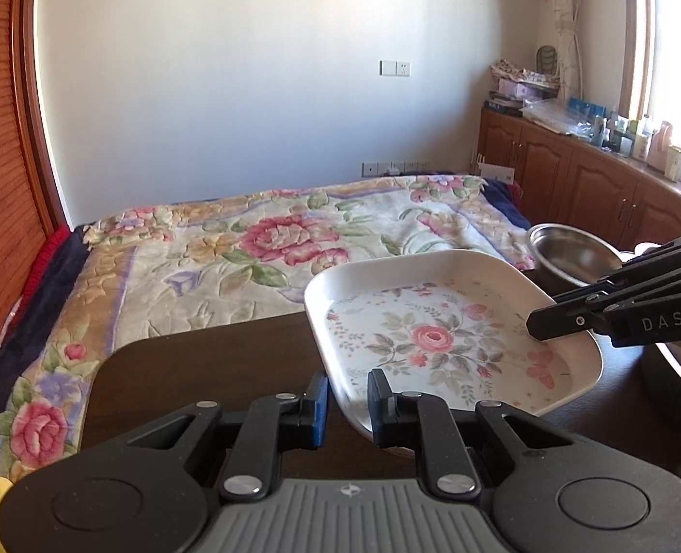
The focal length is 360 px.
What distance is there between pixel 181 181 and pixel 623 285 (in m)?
1.985

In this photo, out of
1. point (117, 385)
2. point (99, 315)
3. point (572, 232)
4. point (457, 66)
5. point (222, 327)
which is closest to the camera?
point (117, 385)

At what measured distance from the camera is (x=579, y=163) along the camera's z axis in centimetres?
133.0

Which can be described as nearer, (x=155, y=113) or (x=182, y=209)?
(x=182, y=209)

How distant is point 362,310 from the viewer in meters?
0.205

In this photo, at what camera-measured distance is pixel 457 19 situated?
1.613 m

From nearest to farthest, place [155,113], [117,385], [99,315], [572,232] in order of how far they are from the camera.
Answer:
[117,385] < [572,232] < [99,315] < [155,113]

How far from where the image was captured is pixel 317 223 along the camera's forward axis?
3.451ft

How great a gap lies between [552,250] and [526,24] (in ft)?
7.495

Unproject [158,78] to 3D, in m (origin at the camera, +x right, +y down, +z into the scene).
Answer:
(-0.920, -1.007, 1.453)

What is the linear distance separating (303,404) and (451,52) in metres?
2.206

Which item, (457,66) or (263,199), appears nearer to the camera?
(263,199)

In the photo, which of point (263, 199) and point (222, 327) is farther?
point (263, 199)

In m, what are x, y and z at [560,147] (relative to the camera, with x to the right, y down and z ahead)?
(1.052, -0.639, 1.428)

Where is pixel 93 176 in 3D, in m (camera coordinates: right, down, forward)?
(-1.367, -0.571, 1.596)

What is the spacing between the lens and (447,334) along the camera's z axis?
0.200m

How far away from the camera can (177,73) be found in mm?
1470

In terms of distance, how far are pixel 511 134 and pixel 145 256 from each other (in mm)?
1890

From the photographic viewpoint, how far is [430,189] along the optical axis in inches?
49.42

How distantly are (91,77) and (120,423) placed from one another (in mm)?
1950

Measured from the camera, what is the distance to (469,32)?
167.1 cm

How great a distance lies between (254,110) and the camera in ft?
5.555

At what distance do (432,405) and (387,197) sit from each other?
116.0 centimetres
